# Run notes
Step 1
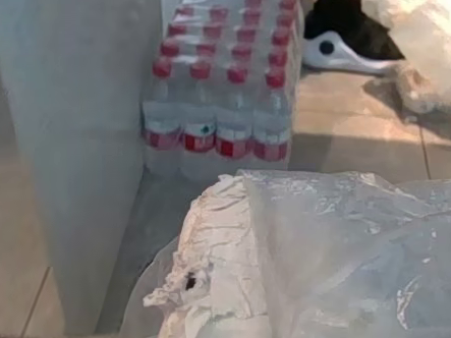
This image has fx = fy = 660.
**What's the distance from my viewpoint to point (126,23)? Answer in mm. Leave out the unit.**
1009

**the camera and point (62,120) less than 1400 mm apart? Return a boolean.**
true

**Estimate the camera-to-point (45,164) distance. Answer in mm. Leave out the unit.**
719

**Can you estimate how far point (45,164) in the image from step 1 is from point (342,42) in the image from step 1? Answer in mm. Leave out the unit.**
931

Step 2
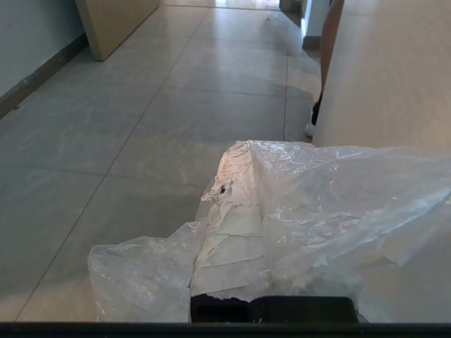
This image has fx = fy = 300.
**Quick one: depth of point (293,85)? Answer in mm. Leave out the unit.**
1534

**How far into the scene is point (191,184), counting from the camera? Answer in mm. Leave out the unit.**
1054

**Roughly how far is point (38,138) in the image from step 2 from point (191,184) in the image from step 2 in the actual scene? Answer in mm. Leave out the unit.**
703

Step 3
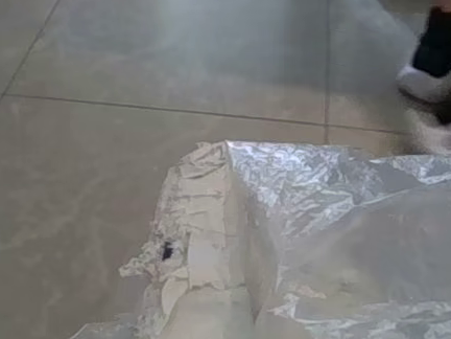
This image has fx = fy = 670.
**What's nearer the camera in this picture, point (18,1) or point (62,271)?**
point (62,271)

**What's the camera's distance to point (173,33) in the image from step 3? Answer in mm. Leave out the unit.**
1497

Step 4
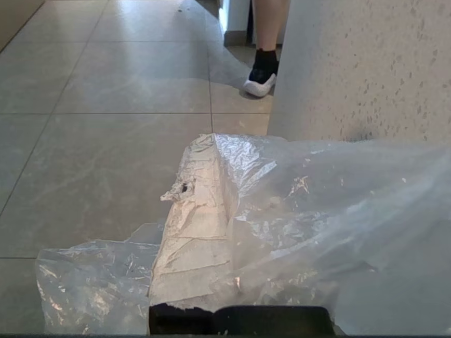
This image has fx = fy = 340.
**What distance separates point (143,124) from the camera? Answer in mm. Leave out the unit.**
1229

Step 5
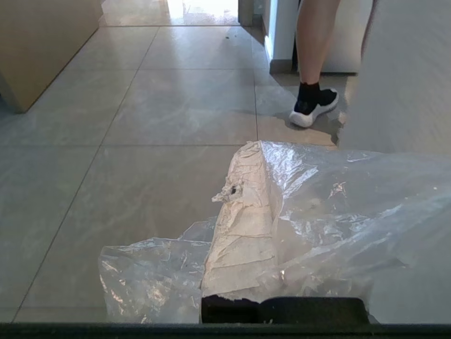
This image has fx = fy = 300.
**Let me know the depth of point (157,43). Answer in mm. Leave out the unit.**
1913

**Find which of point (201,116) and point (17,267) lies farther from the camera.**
point (201,116)

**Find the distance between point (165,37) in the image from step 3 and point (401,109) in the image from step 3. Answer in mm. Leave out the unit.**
526

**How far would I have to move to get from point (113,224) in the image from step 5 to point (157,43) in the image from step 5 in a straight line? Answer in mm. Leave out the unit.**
1355

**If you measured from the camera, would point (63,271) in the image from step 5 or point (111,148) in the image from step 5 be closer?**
point (63,271) in the image from step 5

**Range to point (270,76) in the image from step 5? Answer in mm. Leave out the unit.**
1582

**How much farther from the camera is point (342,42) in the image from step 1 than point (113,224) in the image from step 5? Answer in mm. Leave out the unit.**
535

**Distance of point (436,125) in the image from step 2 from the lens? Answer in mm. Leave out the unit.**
216

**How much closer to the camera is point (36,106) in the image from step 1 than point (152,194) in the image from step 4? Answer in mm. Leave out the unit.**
321

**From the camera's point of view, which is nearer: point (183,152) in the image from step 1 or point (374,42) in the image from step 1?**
point (183,152) in the image from step 1

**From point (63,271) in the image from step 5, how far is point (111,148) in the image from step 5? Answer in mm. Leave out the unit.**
512

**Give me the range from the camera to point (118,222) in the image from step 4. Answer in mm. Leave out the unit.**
919

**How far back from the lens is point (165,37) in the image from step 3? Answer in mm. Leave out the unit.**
1488

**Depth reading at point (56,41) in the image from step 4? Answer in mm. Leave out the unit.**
1678

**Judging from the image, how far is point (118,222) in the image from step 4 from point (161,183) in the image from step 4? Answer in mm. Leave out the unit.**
180

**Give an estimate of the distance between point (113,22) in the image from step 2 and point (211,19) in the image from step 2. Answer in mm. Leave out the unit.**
749

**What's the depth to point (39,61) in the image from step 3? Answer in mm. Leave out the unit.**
1398

